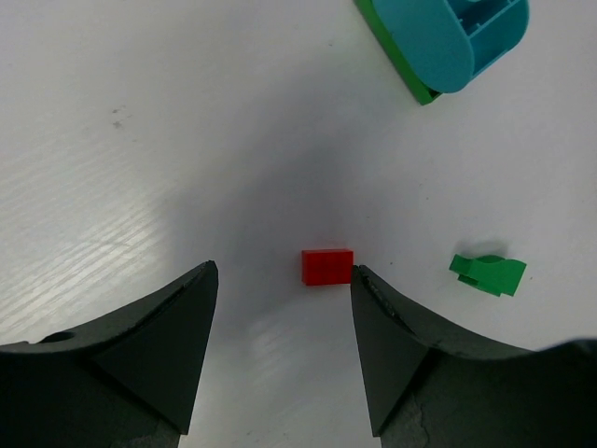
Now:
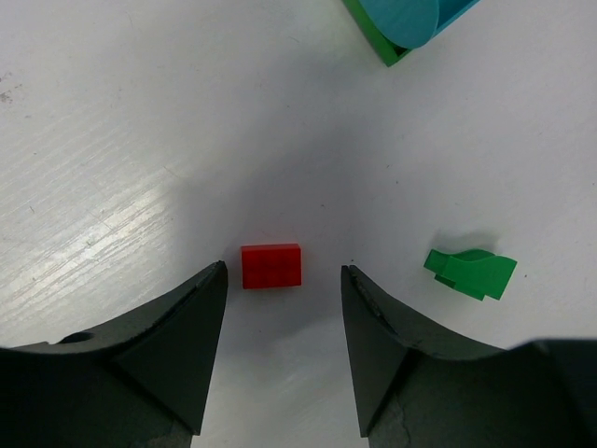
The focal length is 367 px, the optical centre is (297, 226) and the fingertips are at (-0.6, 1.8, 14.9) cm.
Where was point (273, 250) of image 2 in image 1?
[331, 253]
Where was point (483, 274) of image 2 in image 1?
[501, 274]
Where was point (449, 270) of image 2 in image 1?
[473, 271]
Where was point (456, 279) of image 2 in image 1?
[479, 278]
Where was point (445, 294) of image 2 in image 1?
[468, 292]
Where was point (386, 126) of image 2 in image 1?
[419, 153]
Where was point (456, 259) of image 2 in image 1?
[479, 261]
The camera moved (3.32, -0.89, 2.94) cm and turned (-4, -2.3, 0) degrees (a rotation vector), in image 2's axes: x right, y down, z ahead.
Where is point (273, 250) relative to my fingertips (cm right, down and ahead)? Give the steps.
Same point in image 1: (331, 253)
Lens distortion: small
Corrected for the turn = (331, 253) rotated by (4, 2.3, 0) degrees = (346, 227)
Disparity in x = 346 - 273 = 73 px
Pixels from centre = 346 - 297 = 49 px
Depth = (focal length * move right - pixels from centre * move ahead) / disparity = (367 * 3.32 - 49 * 2.94) / 73 = (1218.44 - 144.06) / 73 = 1074.38 / 73 = 14.7 cm
Right of the camera = (x - centre x) * depth / focal length = (273 - 297) * 14.7 / 367 = -1.0 cm
Down from the camera = (y - centre y) * depth / focal length = (250 - 226) * 14.7 / 367 = 1.0 cm
From the fingertips = (right, down, depth) - fingertips = (-1.0, 1.0, 14.7) - (-0.6, 1.8, 14.9) = (-0.4, -0.8, -0.2) cm
Between the fingers? maybe
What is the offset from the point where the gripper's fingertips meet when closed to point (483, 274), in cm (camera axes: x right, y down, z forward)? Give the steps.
Same point in image 1: (501, 274)
Lens distortion: small
Corrected for the turn = (501, 274) rotated by (4, 2.3, 0) degrees = (519, 249)
Disparity in x = 519 - 483 = 36 px
Pixels from centre = 519 - 297 = 222 px
Depth = (focal length * move right - pixels from centre * move ahead) / disparity = (367 * 3.32 - 222 * 2.94) / 36 = (1218.44 - 652.68) / 36 = 565.76 / 36 = 15.7 cm
Right of the camera = (x - centre x) * depth / focal length = (483 - 297) * 15.7 / 367 = 8.0 cm
Down from the camera = (y - centre y) * depth / focal length = (274 - 226) * 15.7 / 367 = 2.1 cm
From the fingertips = (right, down, depth) - fingertips = (8.0, 2.1, 15.7) - (-0.6, 1.8, 14.9) = (8.6, 0.3, 0.8) cm
Between the fingers? no
